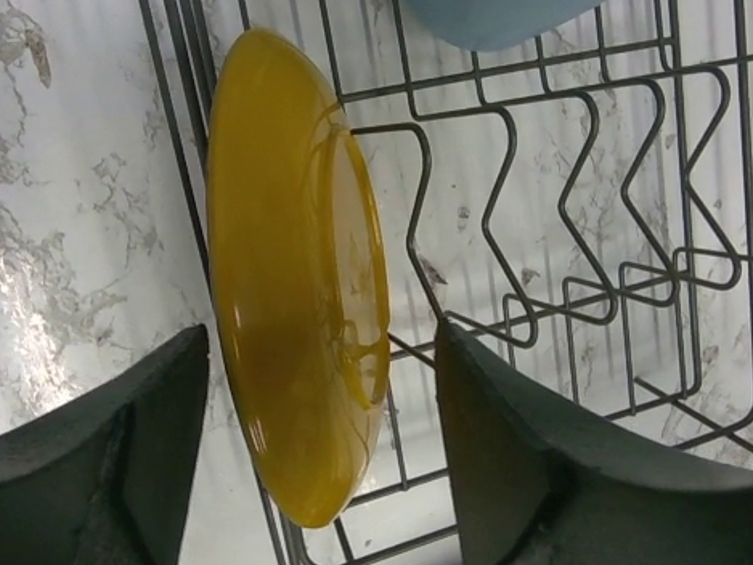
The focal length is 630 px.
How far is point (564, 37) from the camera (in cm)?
29.0
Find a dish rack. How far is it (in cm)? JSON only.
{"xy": [665, 302], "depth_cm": 32.9}
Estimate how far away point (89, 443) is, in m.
0.08
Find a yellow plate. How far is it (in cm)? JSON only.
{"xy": [297, 262], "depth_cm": 14.3}
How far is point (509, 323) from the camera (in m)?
0.30
